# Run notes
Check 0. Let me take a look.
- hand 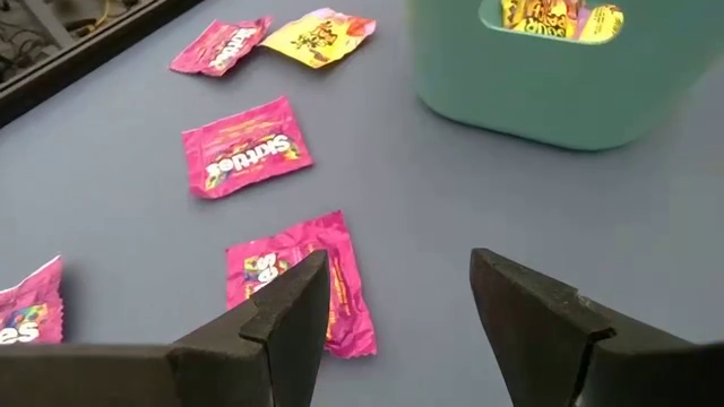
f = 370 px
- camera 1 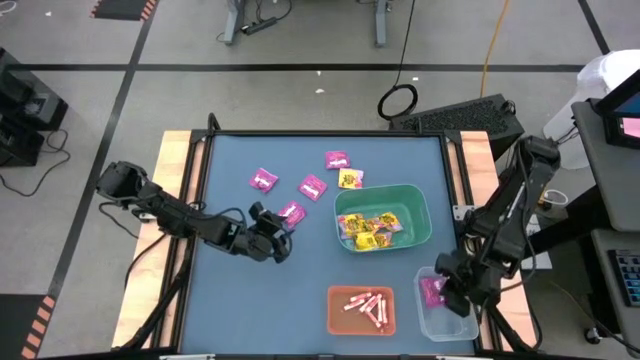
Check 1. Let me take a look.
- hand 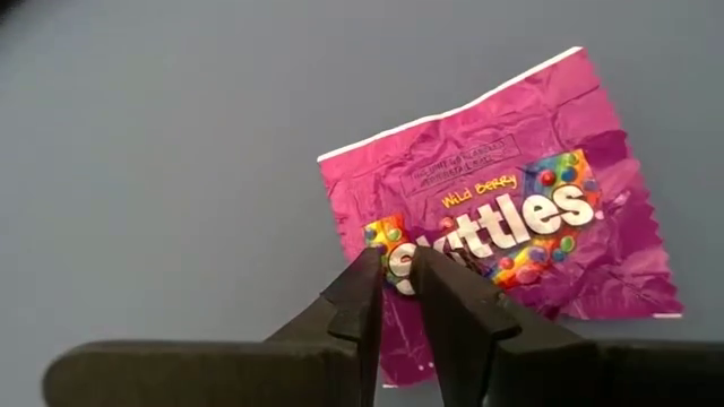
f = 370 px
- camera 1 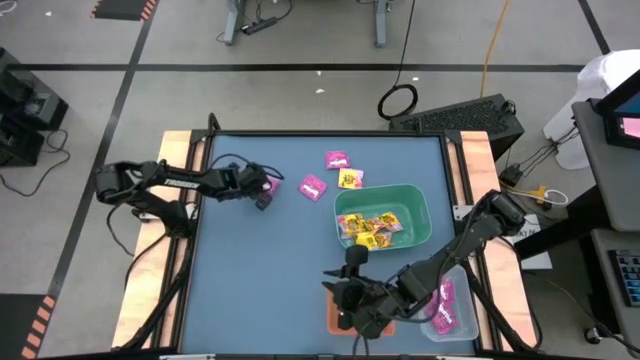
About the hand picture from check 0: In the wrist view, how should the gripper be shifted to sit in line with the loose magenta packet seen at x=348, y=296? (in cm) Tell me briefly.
Move 1.8 centimeters left and 5.1 centimeters down.

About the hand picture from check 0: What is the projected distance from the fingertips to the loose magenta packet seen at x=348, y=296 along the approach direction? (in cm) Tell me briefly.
6.2 centimeters from the fingertips.

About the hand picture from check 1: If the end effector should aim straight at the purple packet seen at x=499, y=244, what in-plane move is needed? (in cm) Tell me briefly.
Roughly 2.6 centimeters right and 1.3 centimeters up.

